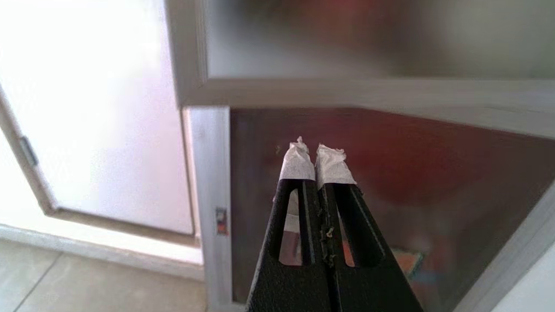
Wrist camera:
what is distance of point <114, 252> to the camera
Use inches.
Approximately 47.9 inches
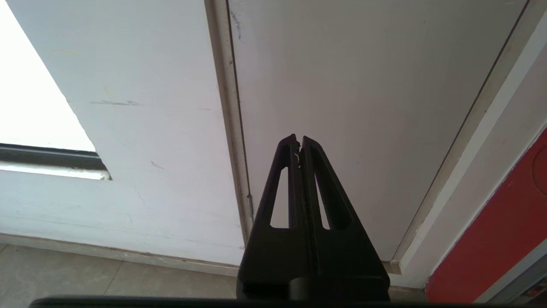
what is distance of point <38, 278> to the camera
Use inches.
Approximately 44.8 inches
